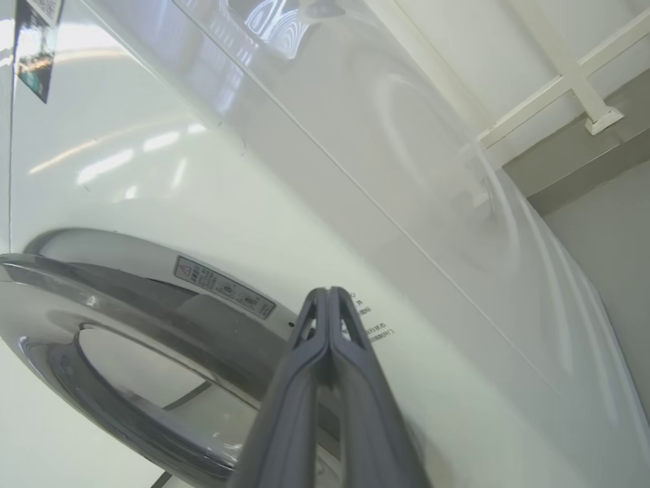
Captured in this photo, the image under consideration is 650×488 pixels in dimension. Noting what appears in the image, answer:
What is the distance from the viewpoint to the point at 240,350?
0.576ft

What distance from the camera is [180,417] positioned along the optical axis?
17.62 inches

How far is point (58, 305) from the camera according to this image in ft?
0.622

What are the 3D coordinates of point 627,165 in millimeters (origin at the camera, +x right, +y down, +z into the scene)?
(631, -163, 680)

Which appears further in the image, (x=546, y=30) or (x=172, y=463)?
(x=546, y=30)

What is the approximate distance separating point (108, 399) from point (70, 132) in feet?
1.277

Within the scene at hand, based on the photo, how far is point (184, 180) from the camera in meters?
0.167

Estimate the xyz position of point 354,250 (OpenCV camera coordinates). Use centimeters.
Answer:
(1.5, 0.3, 16.6)

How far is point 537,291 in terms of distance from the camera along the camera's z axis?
328mm

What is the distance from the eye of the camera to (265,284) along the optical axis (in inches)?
7.66

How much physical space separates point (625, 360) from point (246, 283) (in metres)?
0.572

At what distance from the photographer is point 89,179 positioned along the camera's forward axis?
0.622 ft

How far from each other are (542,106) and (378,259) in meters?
0.776

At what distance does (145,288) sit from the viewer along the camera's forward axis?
0.597 feet

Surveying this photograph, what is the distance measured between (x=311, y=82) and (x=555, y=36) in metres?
0.732

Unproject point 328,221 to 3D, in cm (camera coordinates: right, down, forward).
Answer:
(0.2, -1.1, 16.4)

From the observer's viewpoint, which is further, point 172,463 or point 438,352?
point 172,463

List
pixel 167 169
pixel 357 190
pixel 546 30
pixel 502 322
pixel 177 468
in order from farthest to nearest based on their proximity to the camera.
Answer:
pixel 546 30 > pixel 177 468 > pixel 502 322 > pixel 357 190 > pixel 167 169

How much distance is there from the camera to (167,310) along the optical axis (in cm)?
17.5

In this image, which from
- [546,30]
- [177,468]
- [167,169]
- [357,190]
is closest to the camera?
[167,169]

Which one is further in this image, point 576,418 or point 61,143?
point 576,418

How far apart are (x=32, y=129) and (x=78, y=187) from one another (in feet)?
0.131

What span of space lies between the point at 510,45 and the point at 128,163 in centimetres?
84.8
